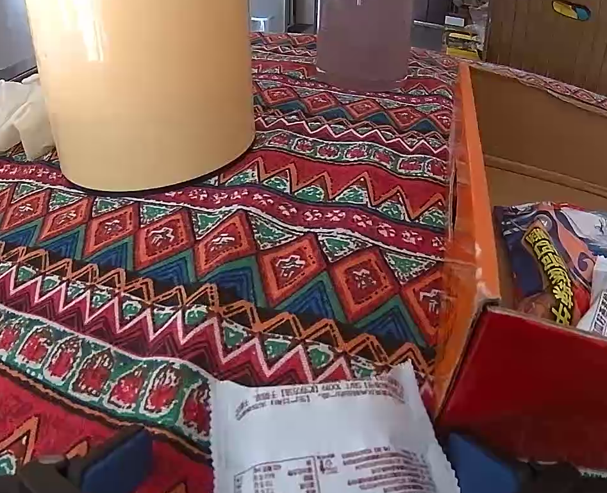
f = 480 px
| 3D dist the spot at [422, 450] to the spot at [48, 430] | 13 cm |
| camera range to the white packet @ [326, 458] | 13 cm |
| dark blue pack (x, y) | [550, 266] |
| box position in the image | [595, 407] |
| cloth position in the image | [153, 285] |
| the spot at [582, 269] depth estimate | 19 cm |
